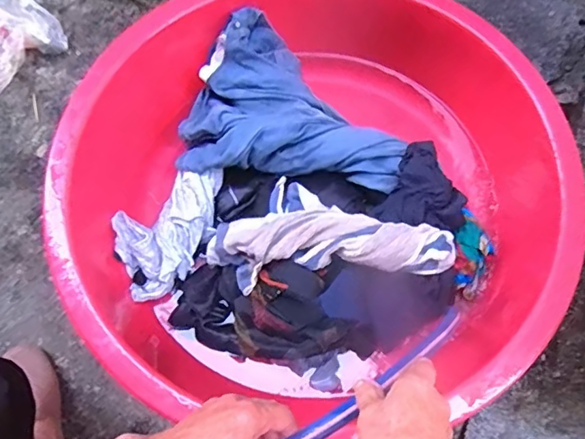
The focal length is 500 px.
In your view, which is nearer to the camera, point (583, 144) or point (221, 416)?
point (221, 416)

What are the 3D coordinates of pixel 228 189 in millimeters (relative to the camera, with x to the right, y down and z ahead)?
(-98, -44, 779)

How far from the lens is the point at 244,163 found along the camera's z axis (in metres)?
0.73

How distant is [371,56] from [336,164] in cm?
21.8

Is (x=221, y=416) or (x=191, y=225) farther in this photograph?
(x=191, y=225)

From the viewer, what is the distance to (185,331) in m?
0.71

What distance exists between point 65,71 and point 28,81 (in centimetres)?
6.2

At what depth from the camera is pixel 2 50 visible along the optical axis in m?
0.91

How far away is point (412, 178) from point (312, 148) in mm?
152

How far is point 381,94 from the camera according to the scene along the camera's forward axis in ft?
2.80

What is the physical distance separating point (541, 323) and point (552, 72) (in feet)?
2.09

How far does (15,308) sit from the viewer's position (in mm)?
750

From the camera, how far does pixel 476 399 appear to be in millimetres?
541

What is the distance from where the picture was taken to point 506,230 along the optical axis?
0.75 meters

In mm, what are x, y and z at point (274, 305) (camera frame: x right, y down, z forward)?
(-22, 108, 632)

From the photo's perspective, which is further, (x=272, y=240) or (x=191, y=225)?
(x=191, y=225)

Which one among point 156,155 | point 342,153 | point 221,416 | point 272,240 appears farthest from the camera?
point 156,155

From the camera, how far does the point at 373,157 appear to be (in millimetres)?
721

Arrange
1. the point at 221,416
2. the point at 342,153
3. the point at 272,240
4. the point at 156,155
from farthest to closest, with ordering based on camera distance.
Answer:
1. the point at 156,155
2. the point at 342,153
3. the point at 272,240
4. the point at 221,416

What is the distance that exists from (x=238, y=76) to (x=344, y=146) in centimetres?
19.4

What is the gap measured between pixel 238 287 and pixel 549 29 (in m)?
0.83

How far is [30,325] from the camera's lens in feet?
2.42

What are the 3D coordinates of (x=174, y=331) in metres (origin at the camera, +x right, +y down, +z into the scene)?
(-0.167, 0.160, 0.713)
